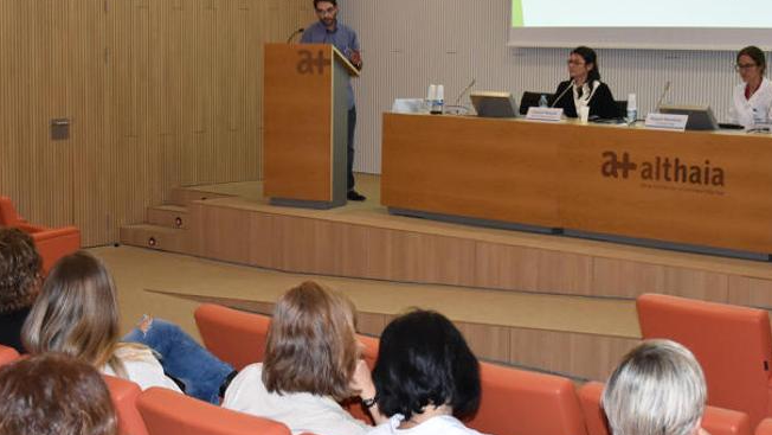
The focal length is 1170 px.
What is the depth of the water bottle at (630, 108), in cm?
741.4
